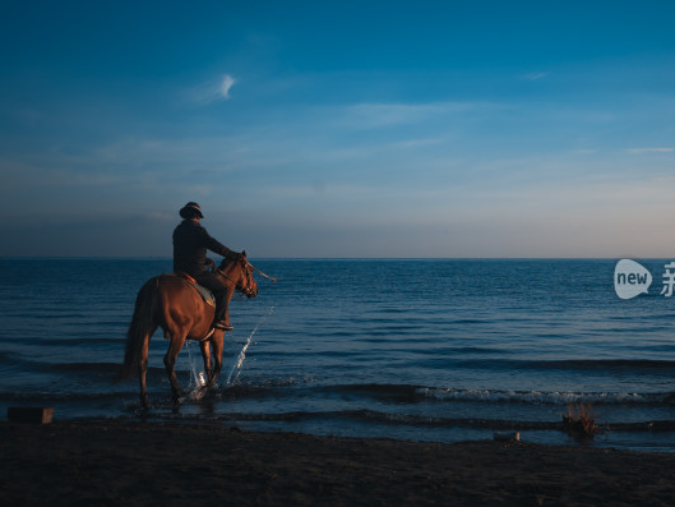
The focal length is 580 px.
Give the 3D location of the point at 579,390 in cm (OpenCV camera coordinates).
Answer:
(609, 344, 1398)

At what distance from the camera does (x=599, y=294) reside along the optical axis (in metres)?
50.4

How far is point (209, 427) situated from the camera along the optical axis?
10150 millimetres

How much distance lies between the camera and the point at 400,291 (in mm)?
53648

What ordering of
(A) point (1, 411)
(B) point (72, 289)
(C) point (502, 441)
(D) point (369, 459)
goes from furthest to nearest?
1. (B) point (72, 289)
2. (A) point (1, 411)
3. (C) point (502, 441)
4. (D) point (369, 459)

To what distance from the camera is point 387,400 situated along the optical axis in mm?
13342

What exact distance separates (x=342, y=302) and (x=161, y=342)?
65.4 feet

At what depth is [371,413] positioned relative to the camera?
11.7 meters

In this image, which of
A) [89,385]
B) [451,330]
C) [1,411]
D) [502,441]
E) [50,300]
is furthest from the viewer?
[50,300]

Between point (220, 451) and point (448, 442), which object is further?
point (448, 442)

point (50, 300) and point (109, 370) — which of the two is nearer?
point (109, 370)

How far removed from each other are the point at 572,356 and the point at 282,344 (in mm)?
10552

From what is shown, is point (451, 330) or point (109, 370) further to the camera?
point (451, 330)

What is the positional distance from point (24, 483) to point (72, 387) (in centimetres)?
930

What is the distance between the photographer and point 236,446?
830cm

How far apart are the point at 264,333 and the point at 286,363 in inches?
291

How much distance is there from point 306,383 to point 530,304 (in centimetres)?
2820

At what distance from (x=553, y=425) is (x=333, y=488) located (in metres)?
6.14

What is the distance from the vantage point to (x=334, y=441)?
9.00m

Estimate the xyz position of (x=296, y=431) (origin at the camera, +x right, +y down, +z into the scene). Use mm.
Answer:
(-736, 3275, 10649)

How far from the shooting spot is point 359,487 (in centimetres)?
622

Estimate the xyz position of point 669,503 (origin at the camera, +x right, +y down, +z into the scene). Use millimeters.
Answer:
(3317, 2505, 5447)

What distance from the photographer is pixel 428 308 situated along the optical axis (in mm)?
36609
